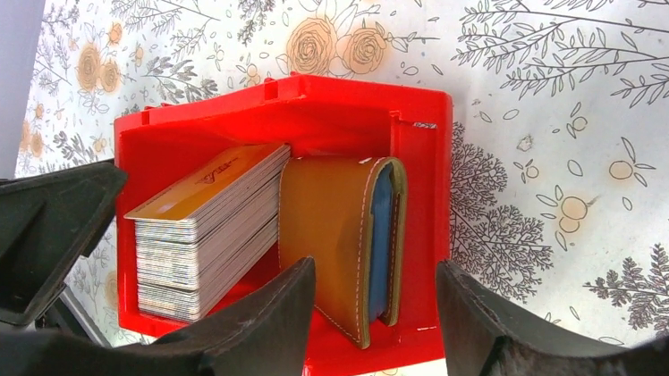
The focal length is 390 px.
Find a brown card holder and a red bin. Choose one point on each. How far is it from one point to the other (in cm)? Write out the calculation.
Brown card holder: at (342, 241), depth ≈ 16.5 cm
Red bin: at (289, 98), depth ≈ 14.9 cm
Difference across the image ≈ 5.9 cm
Depth difference = 16.5 − 14.9 = 1.6 cm
Straight-line distance = √(difference across the image² + depth difference²) = √(5.9² + 1.6²) = 6.1 cm
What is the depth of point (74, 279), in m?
0.411
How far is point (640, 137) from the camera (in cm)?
15.9
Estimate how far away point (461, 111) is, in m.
0.196
